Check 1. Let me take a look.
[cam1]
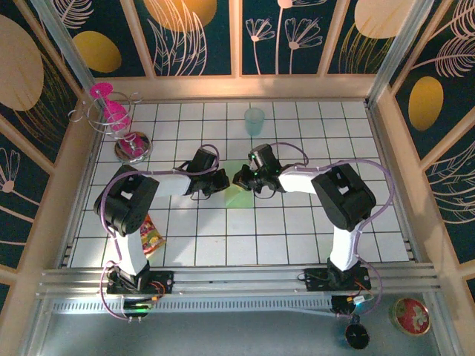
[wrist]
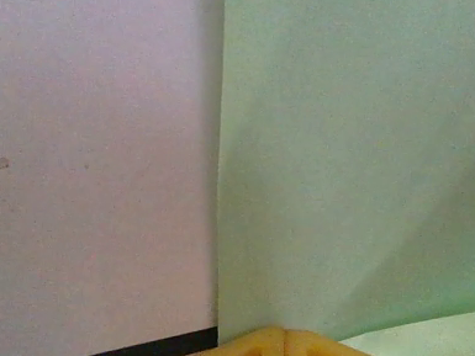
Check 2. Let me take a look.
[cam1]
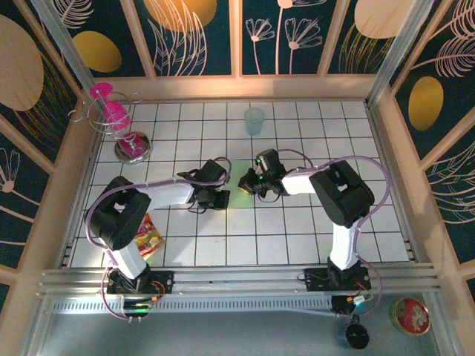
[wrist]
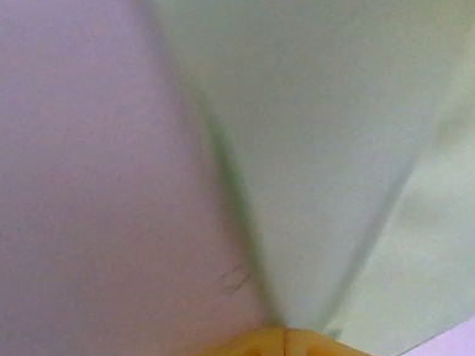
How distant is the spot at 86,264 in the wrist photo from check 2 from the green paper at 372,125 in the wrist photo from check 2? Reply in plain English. 2.2 in or so.
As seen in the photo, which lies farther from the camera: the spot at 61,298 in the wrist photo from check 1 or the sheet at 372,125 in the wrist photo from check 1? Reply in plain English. the sheet at 372,125 in the wrist photo from check 1
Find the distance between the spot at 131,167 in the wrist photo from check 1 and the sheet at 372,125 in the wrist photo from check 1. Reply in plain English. My estimate is 2.0 in.
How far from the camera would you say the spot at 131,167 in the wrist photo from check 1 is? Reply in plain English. It's about 3.0 in away.
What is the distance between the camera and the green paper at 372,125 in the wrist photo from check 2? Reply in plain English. 3.6 in.
